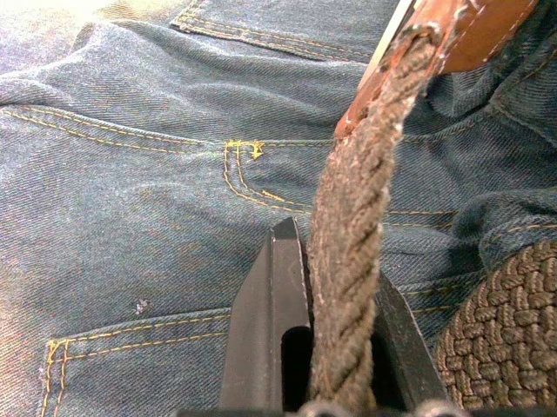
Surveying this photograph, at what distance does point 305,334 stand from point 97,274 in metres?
0.10

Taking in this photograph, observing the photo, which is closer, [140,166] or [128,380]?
[128,380]

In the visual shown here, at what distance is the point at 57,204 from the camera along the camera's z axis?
13.9 centimetres

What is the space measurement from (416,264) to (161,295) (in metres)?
0.09

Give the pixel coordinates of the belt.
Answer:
(349, 261)

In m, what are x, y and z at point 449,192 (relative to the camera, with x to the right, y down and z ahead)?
(0.062, -0.006, 0.124)

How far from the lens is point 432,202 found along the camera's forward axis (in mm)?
124

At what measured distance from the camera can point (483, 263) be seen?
10.3 cm

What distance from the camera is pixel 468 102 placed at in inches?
5.10

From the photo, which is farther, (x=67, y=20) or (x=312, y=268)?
(x=67, y=20)

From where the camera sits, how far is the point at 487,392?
3.26 inches

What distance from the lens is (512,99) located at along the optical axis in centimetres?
12.0

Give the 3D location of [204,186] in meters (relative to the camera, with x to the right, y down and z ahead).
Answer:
(-0.030, -0.009, 0.140)

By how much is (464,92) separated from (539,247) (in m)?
0.07

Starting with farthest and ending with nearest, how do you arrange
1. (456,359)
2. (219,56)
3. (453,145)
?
(219,56)
(453,145)
(456,359)

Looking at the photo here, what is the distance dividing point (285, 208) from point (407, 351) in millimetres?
79

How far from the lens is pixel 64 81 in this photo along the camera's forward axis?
169 mm

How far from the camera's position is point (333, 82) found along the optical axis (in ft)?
0.54
